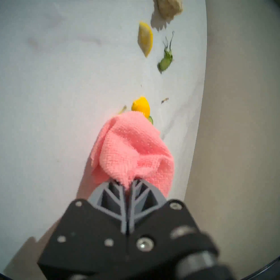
(1) From where this photo was taken, how far away is the yellow scrap at (140, 106)?
A: 27.2 cm
B: 15.8 cm
Solution: B
(2) Which one is closer to the lens, the point at (24, 128) or the cloth at (133, 148), in this image?
A: the point at (24, 128)
B: the cloth at (133, 148)
Solution: A
(3) Is it the point at (176, 189) or the point at (40, 152) that's closer to the camera?
A: the point at (40, 152)
B: the point at (176, 189)
Solution: A
